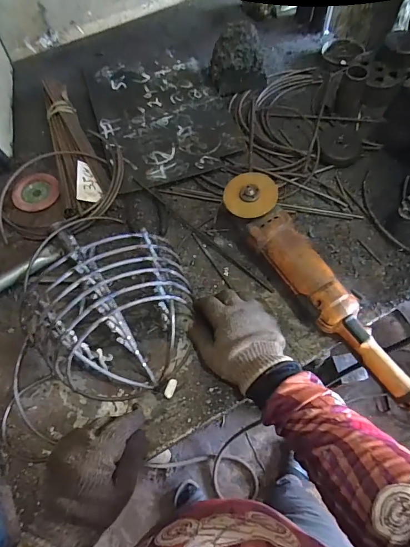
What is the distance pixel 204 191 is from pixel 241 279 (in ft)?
0.605

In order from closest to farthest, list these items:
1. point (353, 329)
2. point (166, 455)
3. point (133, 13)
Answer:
1. point (353, 329)
2. point (133, 13)
3. point (166, 455)

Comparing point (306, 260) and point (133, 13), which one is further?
point (133, 13)

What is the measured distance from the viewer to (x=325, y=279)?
46.5 centimetres

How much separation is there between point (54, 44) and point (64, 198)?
0.514 metres

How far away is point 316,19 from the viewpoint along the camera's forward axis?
0.782 metres

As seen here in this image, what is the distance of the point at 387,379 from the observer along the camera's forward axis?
42.9 centimetres

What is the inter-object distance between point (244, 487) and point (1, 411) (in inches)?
37.80

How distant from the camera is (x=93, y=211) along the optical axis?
0.597 metres

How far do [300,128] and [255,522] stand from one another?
2.096 feet

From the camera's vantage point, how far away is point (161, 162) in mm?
643

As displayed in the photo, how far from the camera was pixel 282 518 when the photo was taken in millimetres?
355

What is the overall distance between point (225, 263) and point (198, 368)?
17.3 cm

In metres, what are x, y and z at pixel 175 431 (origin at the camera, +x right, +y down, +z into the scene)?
(-0.038, 0.200, 0.444)

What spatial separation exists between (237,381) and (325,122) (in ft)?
1.766

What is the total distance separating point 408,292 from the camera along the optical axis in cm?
51.2

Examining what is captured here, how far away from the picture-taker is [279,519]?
35.0 centimetres

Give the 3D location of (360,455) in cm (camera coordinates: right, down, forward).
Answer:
(13.7, 16.1, 30.9)

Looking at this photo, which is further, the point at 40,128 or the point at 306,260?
the point at 40,128

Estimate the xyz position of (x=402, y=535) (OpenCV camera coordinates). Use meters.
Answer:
(0.148, 0.196, 0.263)

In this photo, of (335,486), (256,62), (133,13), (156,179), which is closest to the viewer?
(335,486)

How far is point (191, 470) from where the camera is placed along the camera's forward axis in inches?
47.11

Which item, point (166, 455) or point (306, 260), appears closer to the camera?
point (306, 260)
